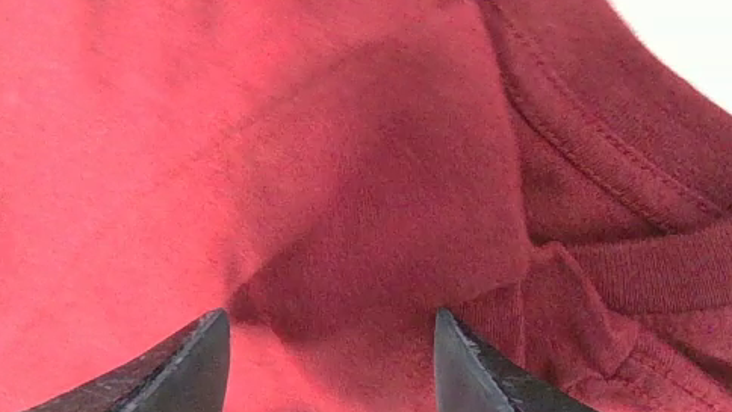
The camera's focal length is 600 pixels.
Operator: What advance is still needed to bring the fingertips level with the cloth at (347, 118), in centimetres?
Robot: 2.5
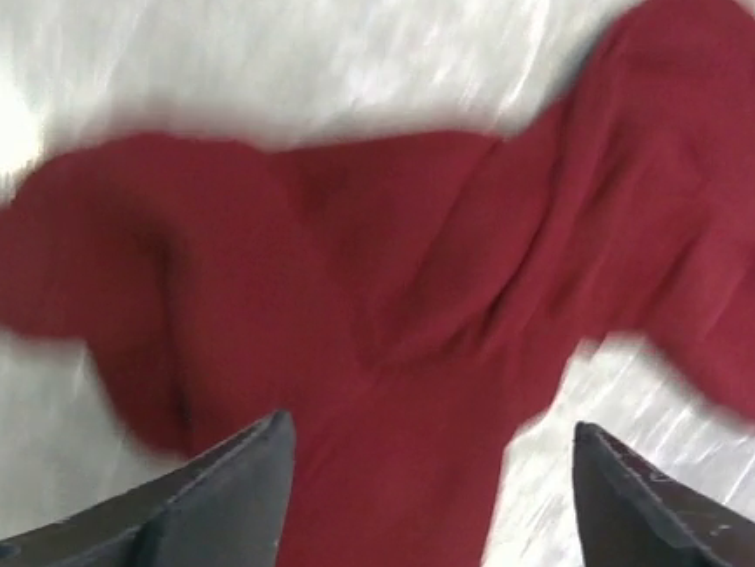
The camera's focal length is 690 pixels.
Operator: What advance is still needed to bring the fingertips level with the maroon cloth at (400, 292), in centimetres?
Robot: 13.5
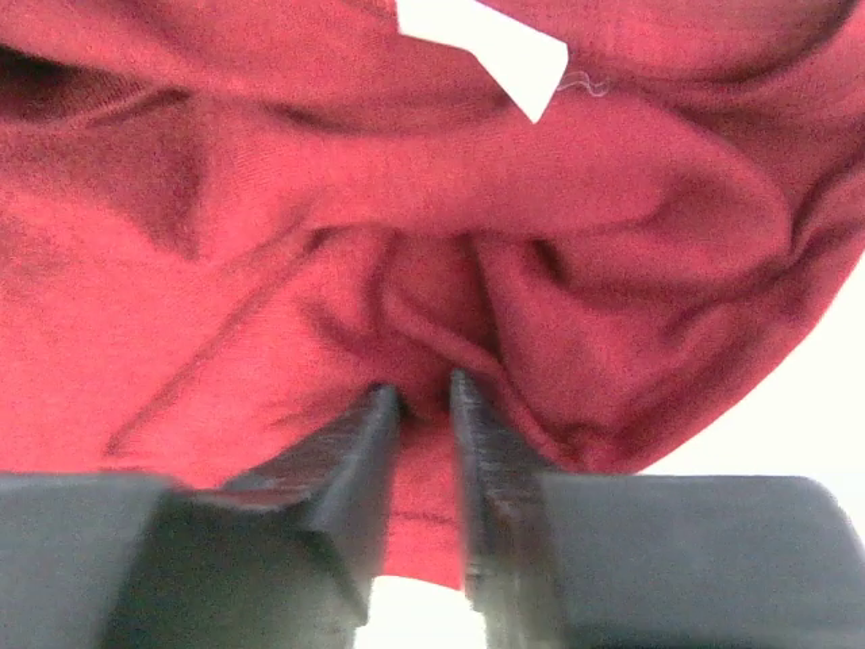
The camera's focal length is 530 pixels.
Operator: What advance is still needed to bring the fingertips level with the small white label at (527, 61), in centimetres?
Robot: 2.5
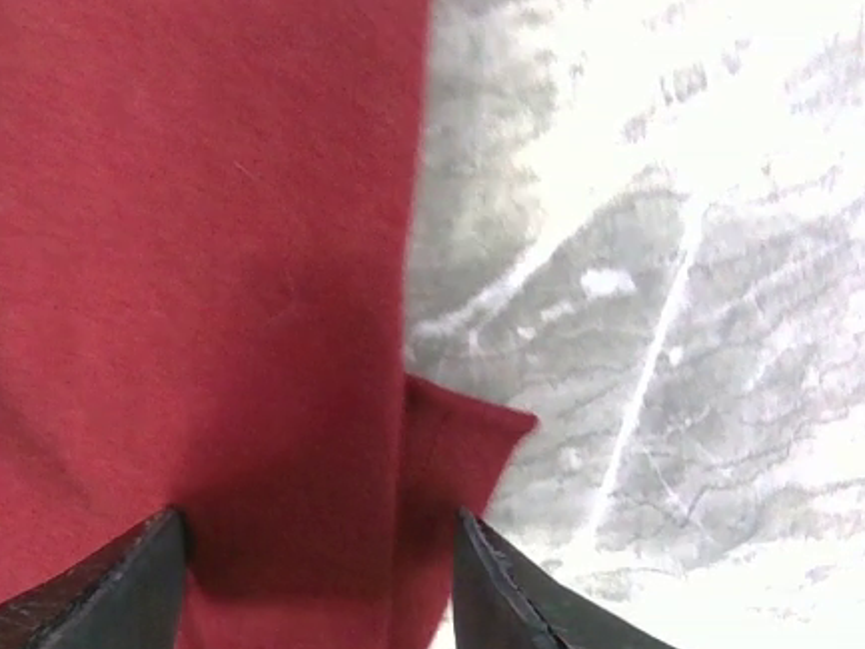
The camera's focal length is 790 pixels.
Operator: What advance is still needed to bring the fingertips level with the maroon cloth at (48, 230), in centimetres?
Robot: 3.4
